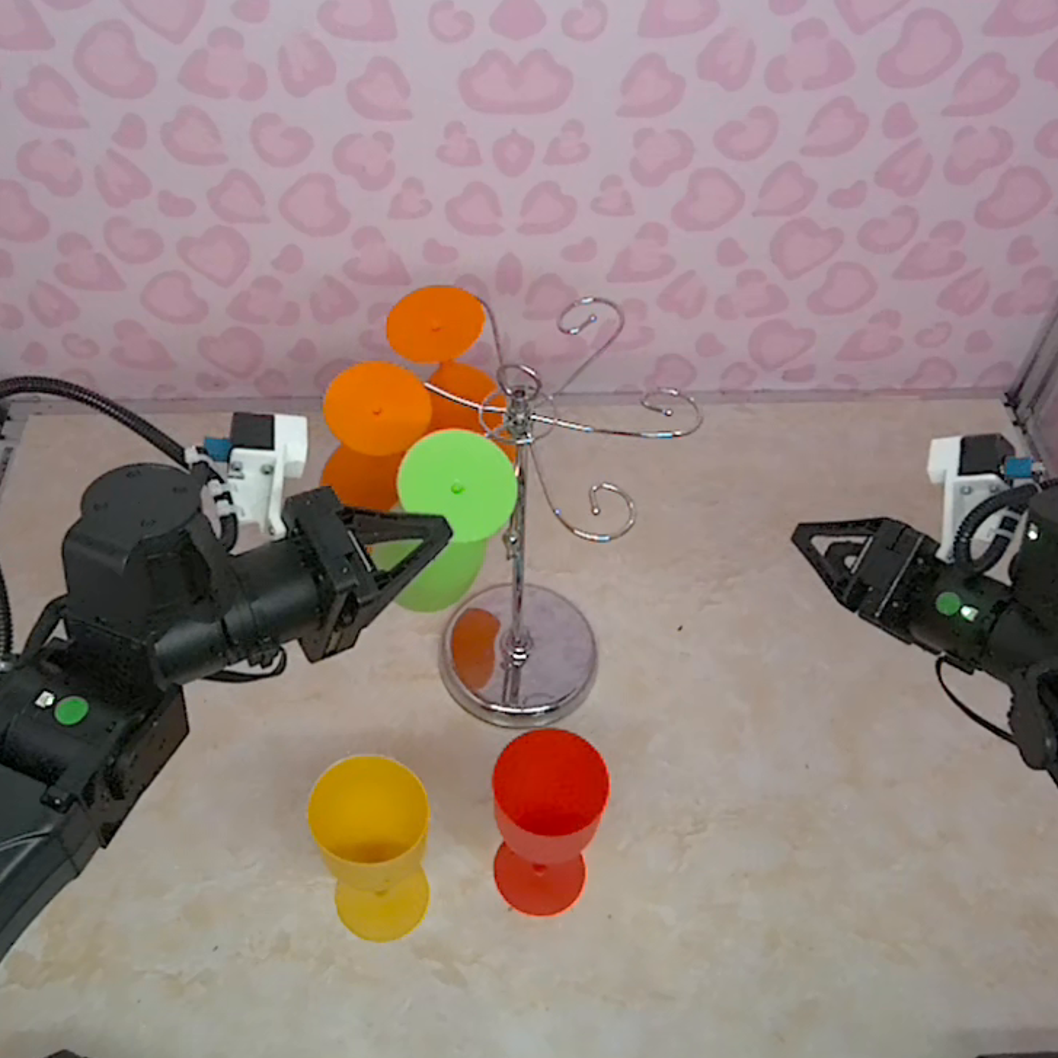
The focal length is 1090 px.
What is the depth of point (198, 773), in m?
0.945
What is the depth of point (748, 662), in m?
1.022
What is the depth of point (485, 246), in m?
1.113
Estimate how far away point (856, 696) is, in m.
1.001
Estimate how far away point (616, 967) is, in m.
0.847
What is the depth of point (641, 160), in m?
1.043
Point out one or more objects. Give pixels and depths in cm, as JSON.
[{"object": "red plastic wine glass", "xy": [549, 790], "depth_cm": 76.4}, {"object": "yellow plastic wine glass", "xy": [366, 812], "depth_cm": 80.4}]
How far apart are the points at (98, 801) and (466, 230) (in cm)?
74.3
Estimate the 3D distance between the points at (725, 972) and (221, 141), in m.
0.840
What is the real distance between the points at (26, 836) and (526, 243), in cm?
79.7
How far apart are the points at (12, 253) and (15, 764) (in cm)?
75.7
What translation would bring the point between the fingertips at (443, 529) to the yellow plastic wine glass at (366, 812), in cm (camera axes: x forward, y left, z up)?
13.5, 5.8, -21.4
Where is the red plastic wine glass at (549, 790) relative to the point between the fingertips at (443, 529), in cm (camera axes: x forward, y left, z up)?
9.4, -7.4, -18.7
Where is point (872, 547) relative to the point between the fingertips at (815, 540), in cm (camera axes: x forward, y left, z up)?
-7.0, -1.5, -0.2
